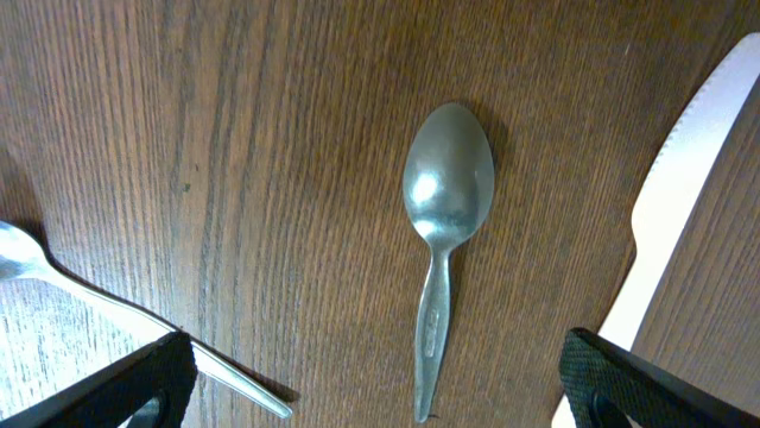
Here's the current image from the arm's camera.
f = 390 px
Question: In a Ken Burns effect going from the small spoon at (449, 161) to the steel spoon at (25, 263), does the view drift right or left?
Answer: left

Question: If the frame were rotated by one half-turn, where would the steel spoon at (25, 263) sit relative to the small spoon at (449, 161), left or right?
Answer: right

